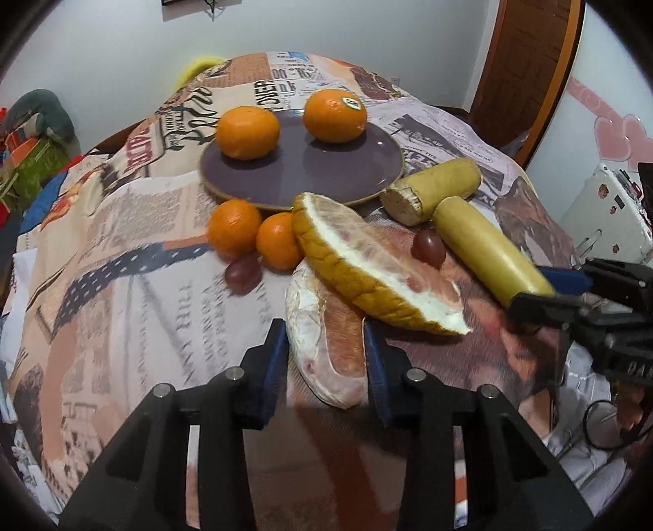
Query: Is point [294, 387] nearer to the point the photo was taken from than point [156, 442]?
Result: nope
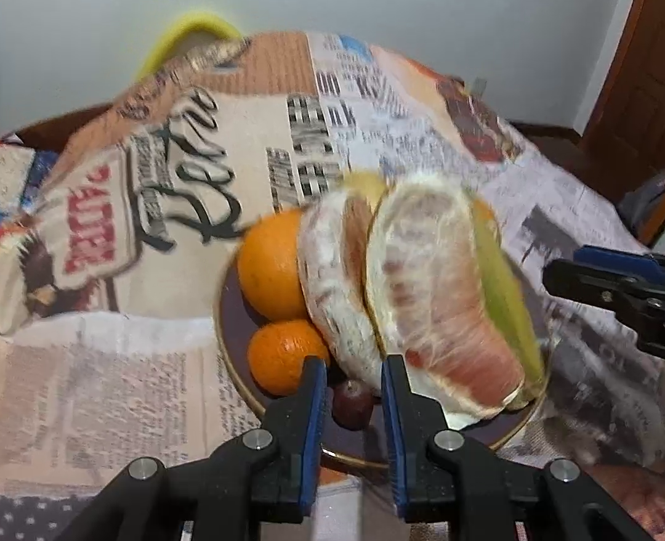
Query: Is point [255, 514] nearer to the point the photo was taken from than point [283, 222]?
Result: yep
